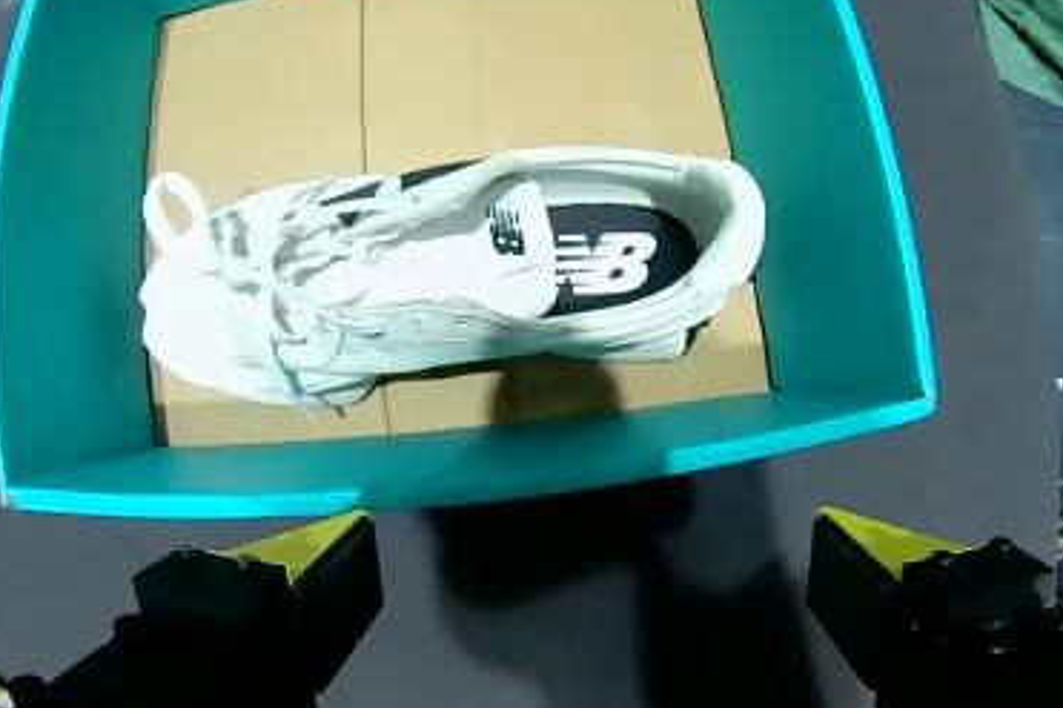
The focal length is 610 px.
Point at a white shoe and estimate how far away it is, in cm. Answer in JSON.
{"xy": [442, 276], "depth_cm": 22.6}
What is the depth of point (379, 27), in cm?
31.9
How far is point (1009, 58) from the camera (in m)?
1.400
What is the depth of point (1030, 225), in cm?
39.5
